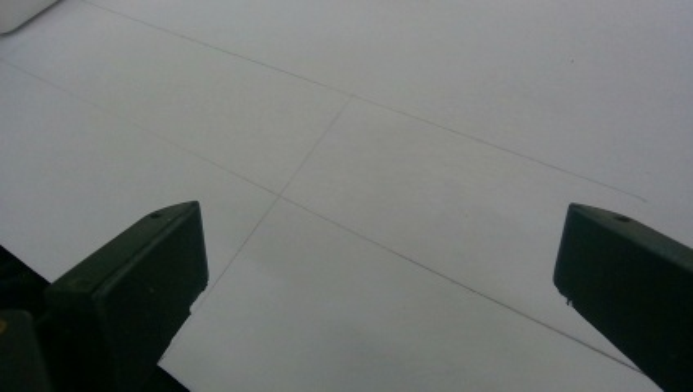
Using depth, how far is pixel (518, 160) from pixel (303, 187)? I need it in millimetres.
134 mm

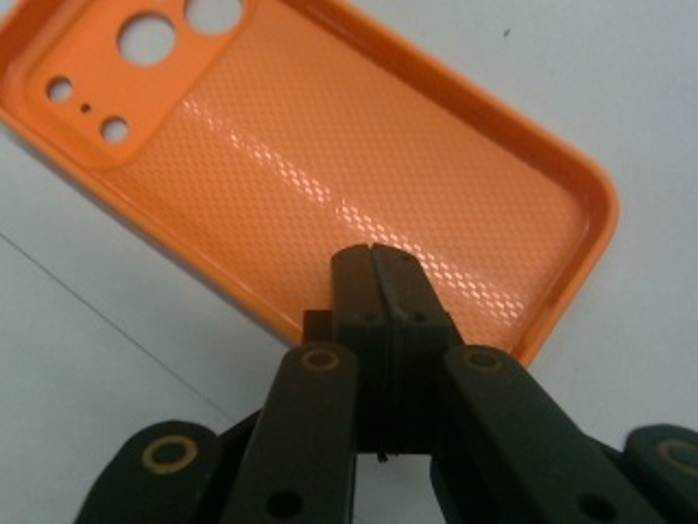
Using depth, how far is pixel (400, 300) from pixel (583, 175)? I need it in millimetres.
67 mm

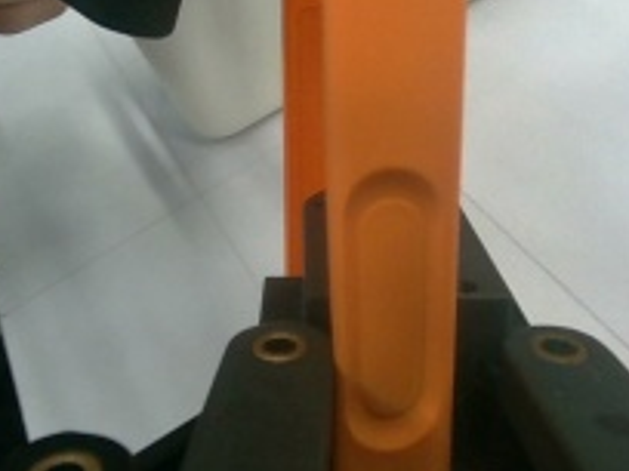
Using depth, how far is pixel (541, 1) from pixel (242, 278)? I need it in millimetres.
206 mm

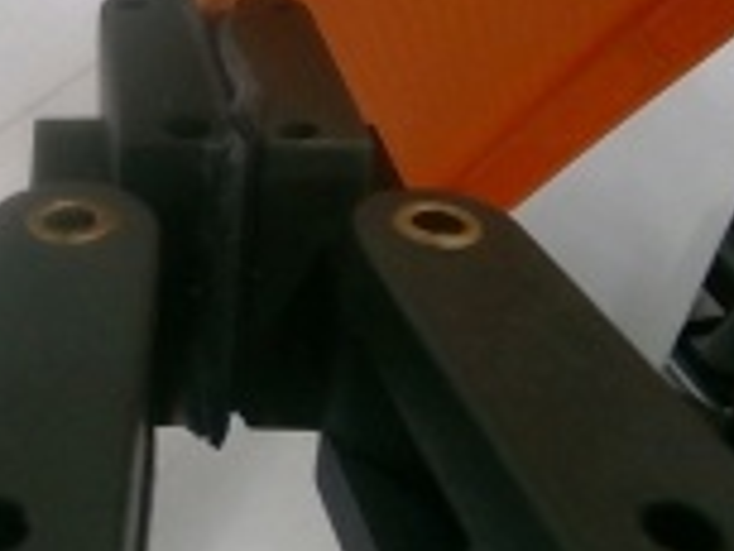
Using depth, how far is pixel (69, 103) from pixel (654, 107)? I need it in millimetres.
276 mm

